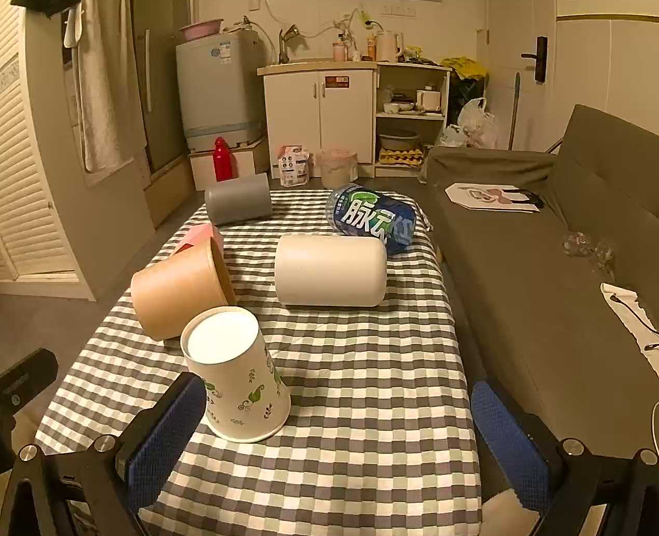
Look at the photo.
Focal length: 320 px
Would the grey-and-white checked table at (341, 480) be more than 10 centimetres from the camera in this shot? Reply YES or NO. YES
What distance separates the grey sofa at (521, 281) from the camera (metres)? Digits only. 0.651
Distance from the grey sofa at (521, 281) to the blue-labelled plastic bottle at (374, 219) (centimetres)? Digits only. 49.2
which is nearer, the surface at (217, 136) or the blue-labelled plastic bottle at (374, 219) blue-labelled plastic bottle at (374, 219)
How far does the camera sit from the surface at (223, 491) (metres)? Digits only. 0.166
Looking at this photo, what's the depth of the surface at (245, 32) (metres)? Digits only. 1.565
